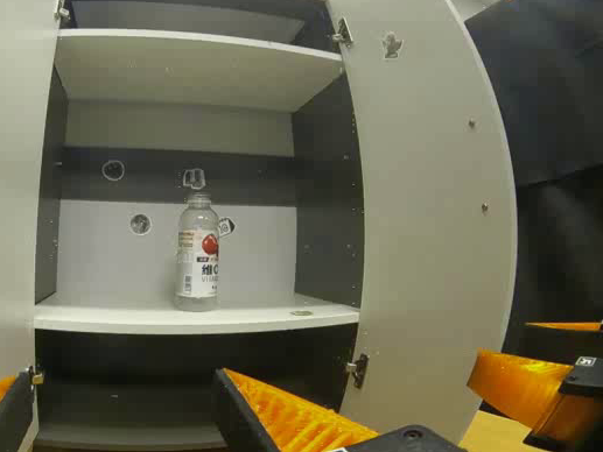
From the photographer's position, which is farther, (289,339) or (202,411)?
(289,339)

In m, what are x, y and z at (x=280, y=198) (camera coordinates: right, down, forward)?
(-0.043, -0.063, 0.770)

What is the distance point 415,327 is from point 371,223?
0.181 meters

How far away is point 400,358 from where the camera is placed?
449 mm

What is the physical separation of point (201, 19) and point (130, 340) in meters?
0.712

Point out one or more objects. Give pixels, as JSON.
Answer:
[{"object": "clear bottle", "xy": [197, 252]}, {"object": "white cabinet", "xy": [197, 315]}]

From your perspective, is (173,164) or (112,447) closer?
(112,447)

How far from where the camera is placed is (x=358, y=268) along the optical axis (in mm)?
571

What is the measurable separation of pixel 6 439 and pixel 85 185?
61.5 cm

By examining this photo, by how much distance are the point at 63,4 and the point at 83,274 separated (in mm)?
542

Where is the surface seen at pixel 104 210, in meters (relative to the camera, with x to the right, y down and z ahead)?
(-0.355, -0.032, 0.606)

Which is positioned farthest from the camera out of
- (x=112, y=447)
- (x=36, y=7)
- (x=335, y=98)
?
(x=335, y=98)

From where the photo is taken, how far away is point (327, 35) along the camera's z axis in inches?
23.75

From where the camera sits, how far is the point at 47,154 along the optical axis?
0.424 m

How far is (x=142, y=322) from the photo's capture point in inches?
15.56

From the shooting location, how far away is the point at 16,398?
3.86 inches

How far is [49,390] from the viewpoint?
465 millimetres

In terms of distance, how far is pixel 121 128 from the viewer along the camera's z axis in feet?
2.039
